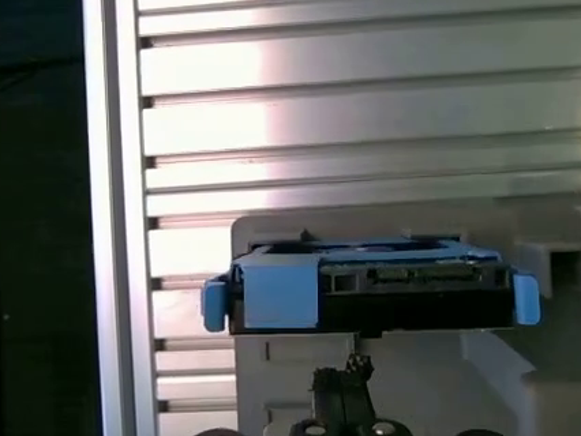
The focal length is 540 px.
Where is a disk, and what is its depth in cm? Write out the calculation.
Location: (370, 285)
Opposite edges: (202, 291), (537, 284)
Span in the image = √((537 - 202)² + (291 - 284)²) = 335 px
True span ≈ 11.3 cm
Distance from the camera = focal length · true span / span in the image = 540 · 11.3 / 335 = 18.2 cm
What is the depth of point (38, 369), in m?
1.139
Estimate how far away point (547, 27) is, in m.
0.340
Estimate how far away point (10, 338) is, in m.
1.148
